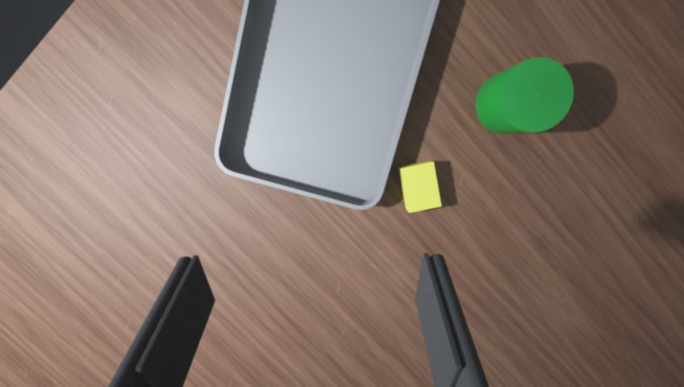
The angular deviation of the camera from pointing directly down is 9 deg.
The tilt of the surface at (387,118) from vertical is 90 deg.
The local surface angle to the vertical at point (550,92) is 90 deg.
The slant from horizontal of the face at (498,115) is 90 deg.
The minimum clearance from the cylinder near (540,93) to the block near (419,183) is 57mm.
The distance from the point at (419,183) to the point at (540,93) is 113mm.
